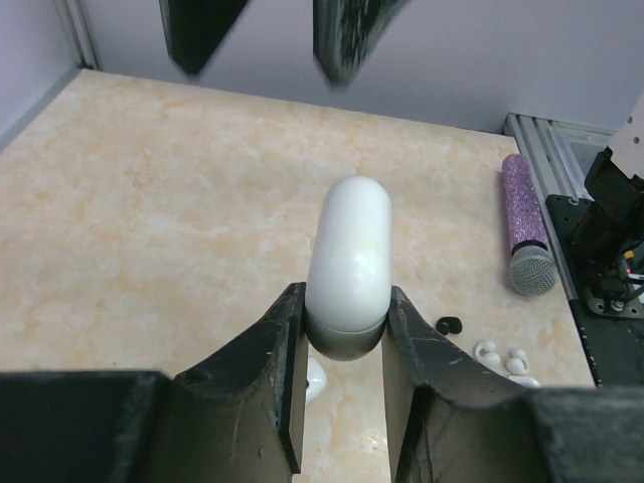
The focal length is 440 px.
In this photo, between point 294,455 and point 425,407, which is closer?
point 425,407

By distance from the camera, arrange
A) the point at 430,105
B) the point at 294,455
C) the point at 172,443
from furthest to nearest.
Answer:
1. the point at 430,105
2. the point at 294,455
3. the point at 172,443

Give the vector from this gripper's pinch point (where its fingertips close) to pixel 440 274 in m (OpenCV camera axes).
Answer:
(0.129, 0.018, 0.348)

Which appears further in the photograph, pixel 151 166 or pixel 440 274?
pixel 151 166

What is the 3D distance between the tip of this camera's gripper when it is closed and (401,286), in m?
0.342

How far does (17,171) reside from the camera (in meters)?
0.539

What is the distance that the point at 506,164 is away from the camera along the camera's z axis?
1.991 feet

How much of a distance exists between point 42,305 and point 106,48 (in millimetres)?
509

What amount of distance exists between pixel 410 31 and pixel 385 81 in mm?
89

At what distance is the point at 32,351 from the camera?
1.290 ft

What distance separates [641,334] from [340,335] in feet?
1.621

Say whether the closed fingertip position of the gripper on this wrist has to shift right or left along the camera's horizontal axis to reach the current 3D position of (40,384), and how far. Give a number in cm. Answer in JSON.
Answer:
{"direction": "left", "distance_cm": 3.0}

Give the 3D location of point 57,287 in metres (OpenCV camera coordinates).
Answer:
(-0.260, 0.045, 0.439)

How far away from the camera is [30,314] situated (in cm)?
41.7

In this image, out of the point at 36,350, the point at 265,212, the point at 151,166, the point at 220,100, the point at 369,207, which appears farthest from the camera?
the point at 220,100

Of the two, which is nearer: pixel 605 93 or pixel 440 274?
pixel 440 274

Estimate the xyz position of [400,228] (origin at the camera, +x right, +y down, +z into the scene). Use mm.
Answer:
(99, -16, 539)

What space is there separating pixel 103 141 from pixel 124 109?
0.080 m

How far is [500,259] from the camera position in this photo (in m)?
0.521

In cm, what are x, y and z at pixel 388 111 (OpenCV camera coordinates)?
(12.0, -23.3, 77.1)

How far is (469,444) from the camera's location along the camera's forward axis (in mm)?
47

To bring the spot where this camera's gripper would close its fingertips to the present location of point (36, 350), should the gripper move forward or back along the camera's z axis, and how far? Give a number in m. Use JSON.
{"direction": "forward", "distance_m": 0.246}

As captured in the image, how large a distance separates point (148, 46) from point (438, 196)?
1.769ft

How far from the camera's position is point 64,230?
48.5cm

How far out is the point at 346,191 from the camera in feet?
0.460

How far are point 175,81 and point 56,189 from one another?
0.331 meters

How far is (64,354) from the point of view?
0.394 metres
